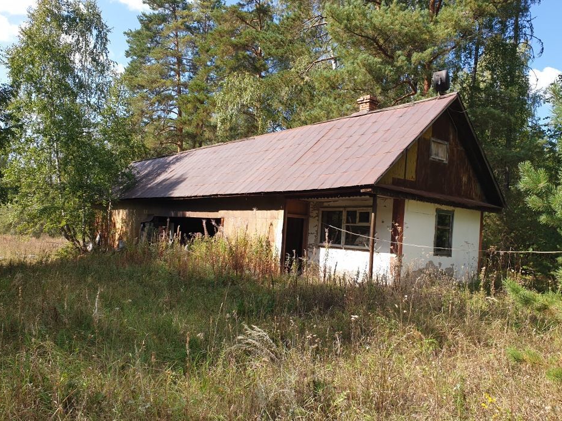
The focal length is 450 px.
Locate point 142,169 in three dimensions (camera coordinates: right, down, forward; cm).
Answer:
(-704, -211, 2285)

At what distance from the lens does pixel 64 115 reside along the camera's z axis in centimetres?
1507

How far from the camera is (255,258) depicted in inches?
410

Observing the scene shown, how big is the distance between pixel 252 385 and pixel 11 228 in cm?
2783

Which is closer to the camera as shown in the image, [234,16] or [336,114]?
[336,114]

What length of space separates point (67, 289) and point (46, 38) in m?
16.9

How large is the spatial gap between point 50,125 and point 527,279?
14.7 meters

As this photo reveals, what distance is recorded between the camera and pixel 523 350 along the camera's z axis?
4902 millimetres

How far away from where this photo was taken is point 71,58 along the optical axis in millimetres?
24741

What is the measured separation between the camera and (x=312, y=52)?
966 inches

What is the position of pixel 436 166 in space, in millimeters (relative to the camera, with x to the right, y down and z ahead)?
(4391, -1235, 12486)

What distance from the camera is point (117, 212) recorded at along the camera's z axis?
64.1ft

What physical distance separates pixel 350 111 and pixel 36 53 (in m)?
12.5

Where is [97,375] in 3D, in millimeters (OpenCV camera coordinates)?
(-1707, 1539, 4191)

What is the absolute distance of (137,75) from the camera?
31.5 m

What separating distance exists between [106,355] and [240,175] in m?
10.0

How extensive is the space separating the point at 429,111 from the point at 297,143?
14.9ft

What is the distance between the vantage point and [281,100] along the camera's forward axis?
24.7 meters

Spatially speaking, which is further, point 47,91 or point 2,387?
point 47,91

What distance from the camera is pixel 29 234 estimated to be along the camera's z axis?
17.1 meters

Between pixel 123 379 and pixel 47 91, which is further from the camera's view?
pixel 47 91

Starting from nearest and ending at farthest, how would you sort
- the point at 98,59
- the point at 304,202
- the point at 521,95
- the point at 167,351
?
1. the point at 167,351
2. the point at 304,202
3. the point at 521,95
4. the point at 98,59

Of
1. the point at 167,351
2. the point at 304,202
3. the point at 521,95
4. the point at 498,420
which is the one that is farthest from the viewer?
the point at 521,95
